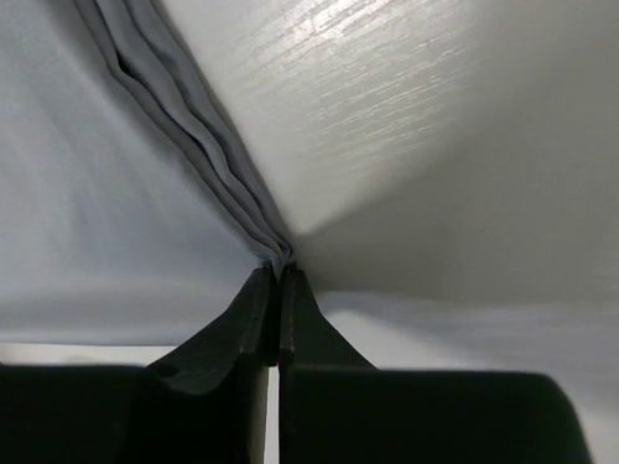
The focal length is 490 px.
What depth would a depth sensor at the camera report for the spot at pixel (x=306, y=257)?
Roughly 0.137 meters

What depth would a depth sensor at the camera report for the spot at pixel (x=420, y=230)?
Roughly 0.113 meters

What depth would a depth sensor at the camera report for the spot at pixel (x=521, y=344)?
Roughly 0.119 meters

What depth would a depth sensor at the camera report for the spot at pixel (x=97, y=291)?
Roughly 0.212 meters

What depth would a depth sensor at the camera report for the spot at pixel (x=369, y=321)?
Roughly 0.142 meters

